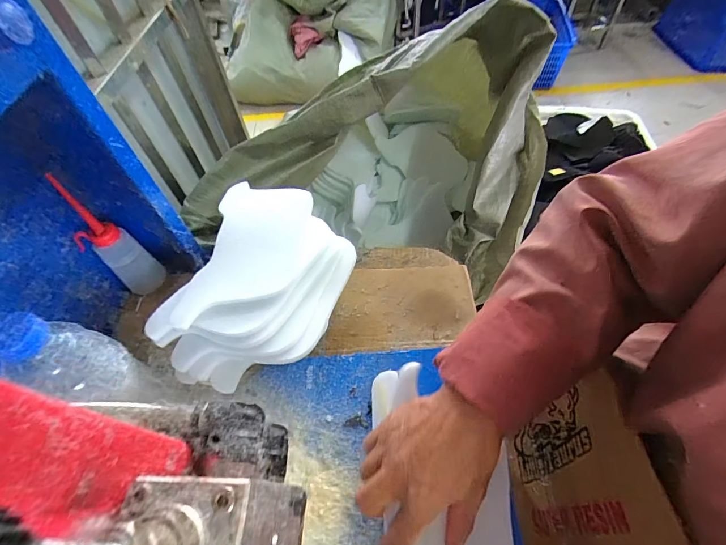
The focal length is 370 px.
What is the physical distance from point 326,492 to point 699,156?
1.384 ft

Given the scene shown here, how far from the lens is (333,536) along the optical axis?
0.35m

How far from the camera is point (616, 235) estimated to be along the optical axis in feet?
0.94

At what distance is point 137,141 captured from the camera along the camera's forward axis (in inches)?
24.21

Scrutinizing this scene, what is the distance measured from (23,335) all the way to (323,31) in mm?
1889

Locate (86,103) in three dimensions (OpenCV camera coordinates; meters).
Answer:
(-0.254, -0.156, 0.338)

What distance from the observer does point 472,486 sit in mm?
276

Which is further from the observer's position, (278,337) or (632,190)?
(278,337)

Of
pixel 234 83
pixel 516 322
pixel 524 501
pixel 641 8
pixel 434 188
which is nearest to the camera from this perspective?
pixel 516 322

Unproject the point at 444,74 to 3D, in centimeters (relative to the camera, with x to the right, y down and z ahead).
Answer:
(18.3, -44.6, 82.7)

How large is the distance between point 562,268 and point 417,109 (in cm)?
74.5

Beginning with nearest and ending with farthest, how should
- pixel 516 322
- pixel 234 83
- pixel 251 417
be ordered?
pixel 251 417
pixel 516 322
pixel 234 83

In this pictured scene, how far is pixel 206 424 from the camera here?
0.449 ft

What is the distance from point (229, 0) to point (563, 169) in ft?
7.01

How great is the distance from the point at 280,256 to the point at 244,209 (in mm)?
108

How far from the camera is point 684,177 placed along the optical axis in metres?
0.26

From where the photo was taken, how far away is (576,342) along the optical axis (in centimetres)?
29.4

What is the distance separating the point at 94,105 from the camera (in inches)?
13.68

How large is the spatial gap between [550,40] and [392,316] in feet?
1.73

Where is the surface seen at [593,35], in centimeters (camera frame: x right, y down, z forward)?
(132.1, -135.7, 210.2)

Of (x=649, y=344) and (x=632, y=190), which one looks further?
(x=649, y=344)

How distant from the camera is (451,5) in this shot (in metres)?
2.17

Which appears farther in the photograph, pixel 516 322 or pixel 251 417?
pixel 516 322
